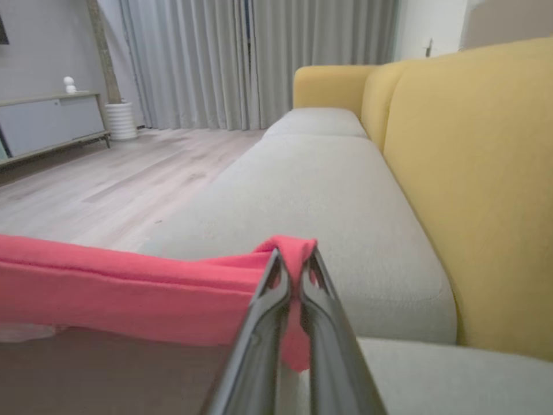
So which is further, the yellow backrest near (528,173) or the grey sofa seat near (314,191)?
grey sofa seat
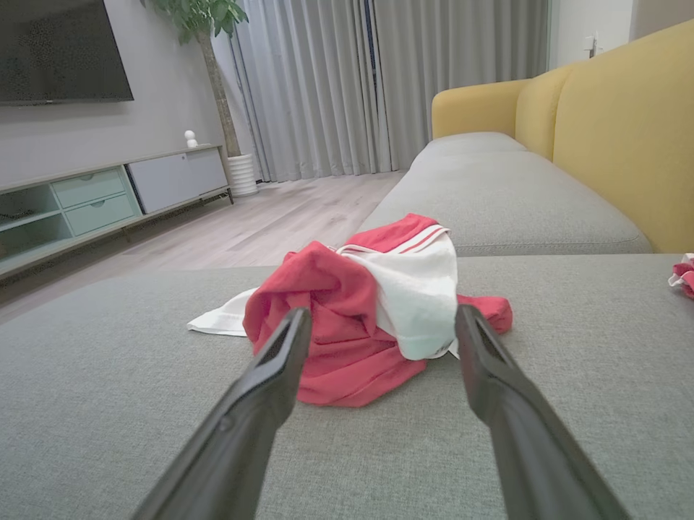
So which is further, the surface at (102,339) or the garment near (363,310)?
surface at (102,339)
